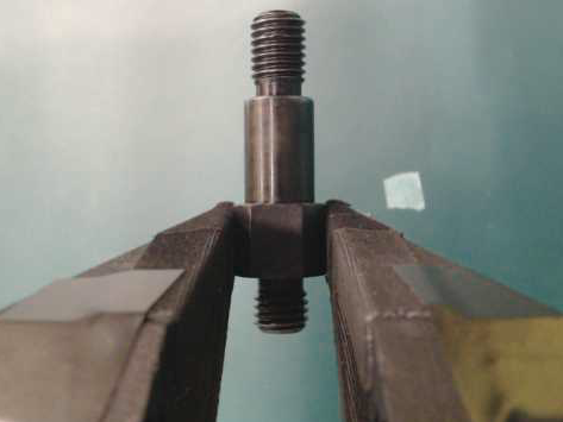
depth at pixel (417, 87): 25 cm
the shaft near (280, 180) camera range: 16 cm
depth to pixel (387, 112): 25 cm
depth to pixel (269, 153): 16 cm
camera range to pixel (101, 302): 9 cm
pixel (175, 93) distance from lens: 26 cm
